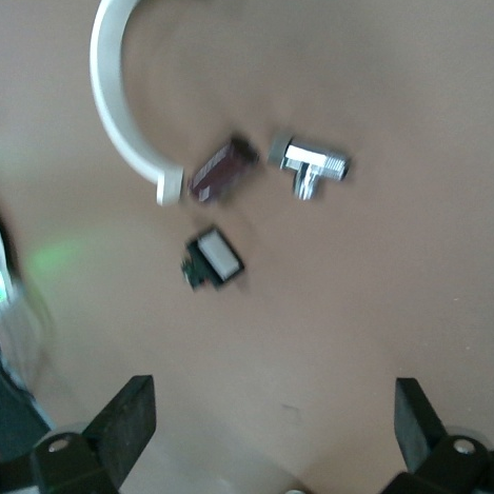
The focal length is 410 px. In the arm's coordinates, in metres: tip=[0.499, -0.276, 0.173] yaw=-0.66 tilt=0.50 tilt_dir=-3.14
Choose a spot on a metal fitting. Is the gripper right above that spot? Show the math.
Metal fitting: pixel (310, 163)
Spot straight below the gripper: (377, 244)
Error right in the picture ≈ -0.048 m
Error up in the picture ≈ 0.062 m
Picture right, in the arm's axes = (cos(yaw), sin(yaw)) = (cos(-0.66), sin(-0.66)) = (0.790, -0.613)
Picture up, in the arm's axes = (-sin(yaw), cos(yaw)) = (0.613, 0.790)
Move = error right × picture right + error up × picture up = -0.048 × (0.790, -0.613) + 0.062 × (0.613, 0.790) = (0.000, 0.078) m
Target = tip + move = (0.499, -0.276) + (0.000, 0.078) = (0.499, -0.198) m
Distance to move = √(0.000² + 0.078²) = 0.078 m
Lined up (within 0.02 m)? 0.078 ≥ 0.02, so no
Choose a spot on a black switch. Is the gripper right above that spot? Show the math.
Black switch: pixel (213, 260)
Spot straight below the gripper: (377, 244)
Error right in the picture ≈ -0.138 m
Error up in the picture ≈ -0.026 m
Picture right, in the arm's axes = (cos(yaw), sin(yaw)) = (cos(-0.66), sin(-0.66)) = (0.790, -0.613)
Picture up, in the arm's axes = (-sin(yaw), cos(yaw)) = (0.613, 0.790)
Move = error right × picture right + error up × picture up = -0.138 × (0.790, -0.613) + (-0.026) × (0.613, 0.790) = (-0.125, 0.064) m
Target = tip + move = (0.499, -0.276) + (-0.125, 0.064) = (0.374, -0.212) m
Distance to move = √((-0.125)² + 0.064²) = 0.140 m
Lined up (within 0.02 m)? 0.140 ≥ 0.02, so no
